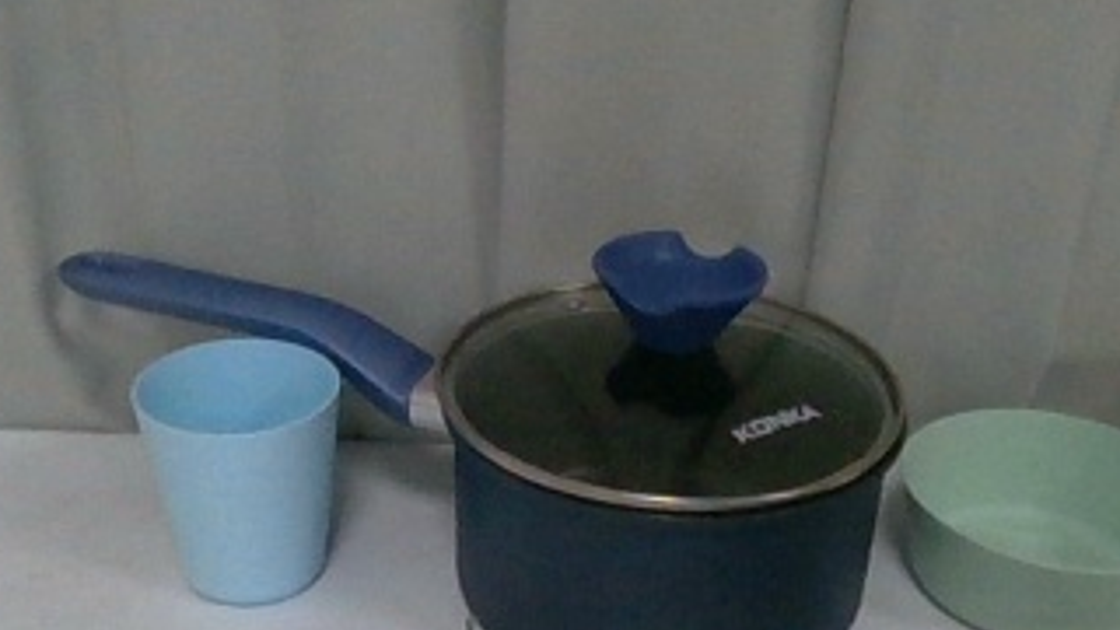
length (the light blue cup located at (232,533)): 0.103 metres.
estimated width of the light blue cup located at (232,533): 0.064 metres.
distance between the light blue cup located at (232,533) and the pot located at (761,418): 0.198 metres.
